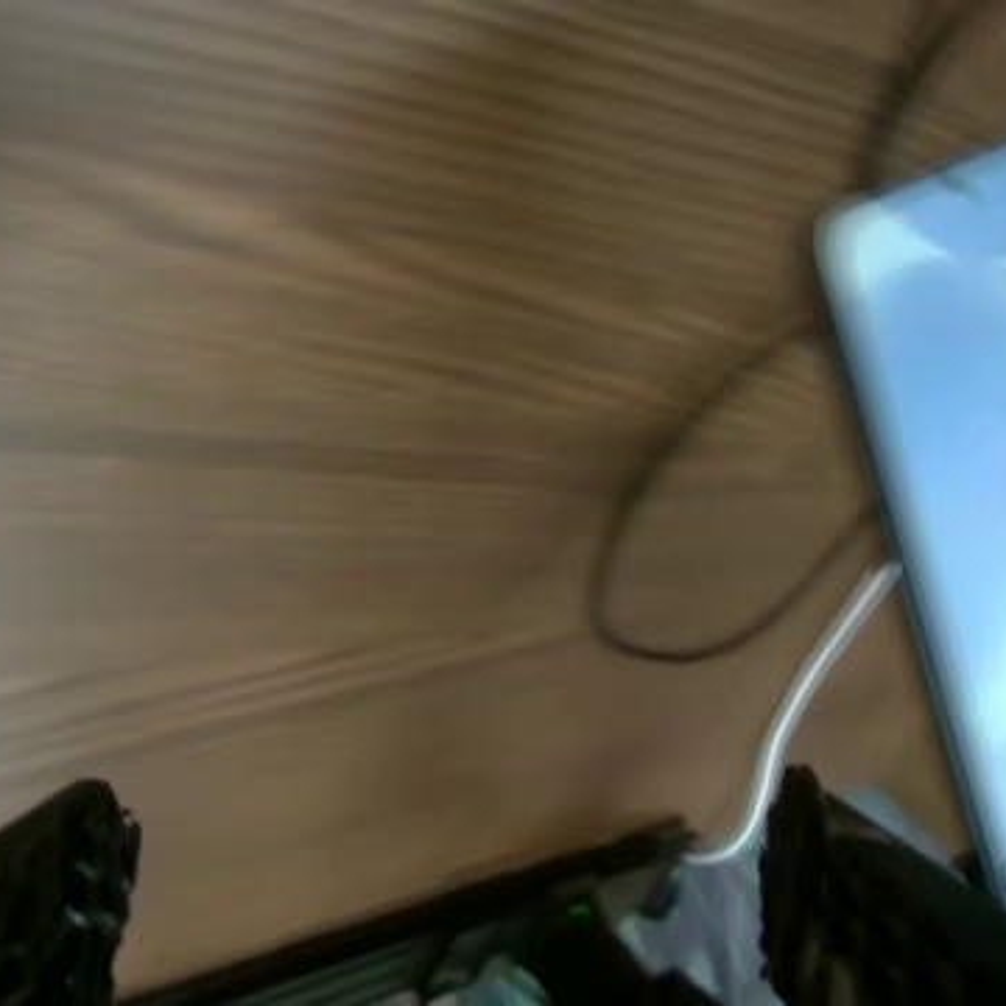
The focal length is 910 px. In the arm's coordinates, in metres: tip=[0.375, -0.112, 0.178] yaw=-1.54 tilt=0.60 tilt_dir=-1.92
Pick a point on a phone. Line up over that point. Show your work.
Phone: pixel (973, 294)
Spot straight below the gripper: (38, 231)
Gap right in the image ≈ 0.153 m
Gap up in the image ≈ 0.005 m (as if seen from straight overhead; perspective puts the point's pixel below the landing spot)
Image right, in the arm's axes = (cos(yaw), sin(yaw)) = (cos(-1.54), sin(-1.54)) = (0.031, -1.000)
Image up, in the arm's axes = (-sin(yaw), cos(yaw)) = (1.000, 0.031)
Move = gap right × image right + gap up × image up = 0.153 × (0.031, -1.000) + 0.005 × (1.000, 0.031) = (0.010, -0.153) m
Target = tip + move = (0.375, -0.112) + (0.010, -0.153) = (0.385, -0.265) m
Length of the move = √(0.010² + (-0.153)²) = 0.153 m
Lined up before moving (within 0.02 m)? 0.153 ≥ 0.02, so no
